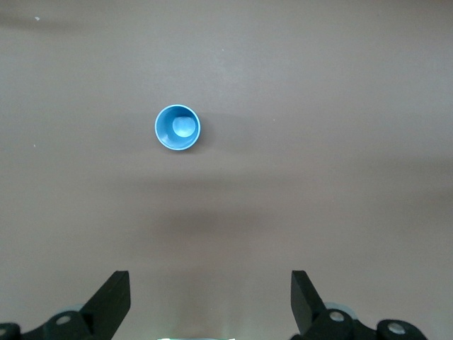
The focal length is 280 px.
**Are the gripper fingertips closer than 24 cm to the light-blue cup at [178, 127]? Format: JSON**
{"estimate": false}

